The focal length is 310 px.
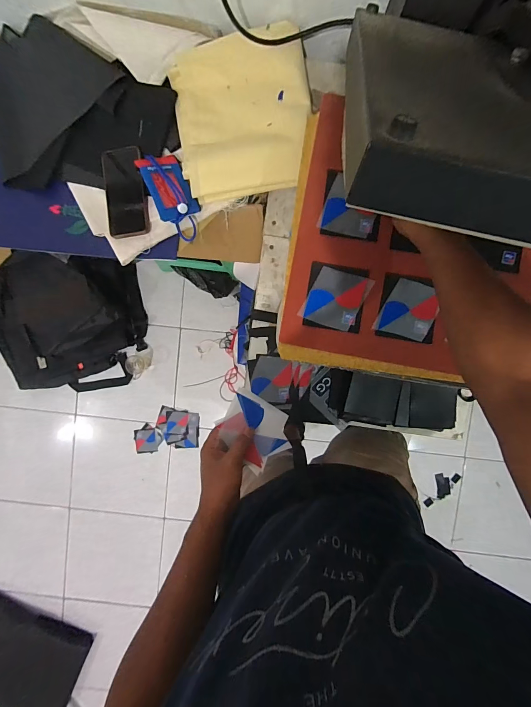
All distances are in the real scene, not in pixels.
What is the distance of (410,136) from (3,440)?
69.22 inches

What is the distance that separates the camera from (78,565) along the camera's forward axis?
1.333 m

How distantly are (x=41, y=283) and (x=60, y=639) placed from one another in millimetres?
1430

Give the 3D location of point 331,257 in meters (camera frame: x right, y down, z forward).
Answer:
(0.104, -0.149, 0.490)

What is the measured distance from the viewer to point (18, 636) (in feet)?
4.231

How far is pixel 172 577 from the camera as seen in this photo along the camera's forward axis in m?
0.383

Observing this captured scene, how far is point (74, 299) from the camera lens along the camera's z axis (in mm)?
1115

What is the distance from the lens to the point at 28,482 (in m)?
1.364

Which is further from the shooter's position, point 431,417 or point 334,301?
point 431,417

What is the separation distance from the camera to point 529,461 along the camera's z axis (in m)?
0.237

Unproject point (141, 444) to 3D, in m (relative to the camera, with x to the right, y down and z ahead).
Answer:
(-0.510, 0.373, 1.286)

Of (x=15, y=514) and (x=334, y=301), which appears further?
(x=15, y=514)

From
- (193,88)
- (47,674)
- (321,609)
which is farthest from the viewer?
(47,674)

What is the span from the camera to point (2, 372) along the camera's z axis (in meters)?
1.251

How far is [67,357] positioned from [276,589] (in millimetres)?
1206

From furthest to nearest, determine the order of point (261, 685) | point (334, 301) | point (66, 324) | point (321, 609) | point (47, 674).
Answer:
point (47, 674) → point (66, 324) → point (334, 301) → point (321, 609) → point (261, 685)

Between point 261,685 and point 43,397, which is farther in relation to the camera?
point 43,397

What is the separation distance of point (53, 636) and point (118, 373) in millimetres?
1129

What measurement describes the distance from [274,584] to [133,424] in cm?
114.0

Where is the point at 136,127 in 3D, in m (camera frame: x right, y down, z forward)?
(-0.247, -0.435, 0.603)

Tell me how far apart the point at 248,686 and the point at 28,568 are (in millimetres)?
1663

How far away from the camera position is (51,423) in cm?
135.4

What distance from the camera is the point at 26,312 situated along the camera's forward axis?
3.727ft
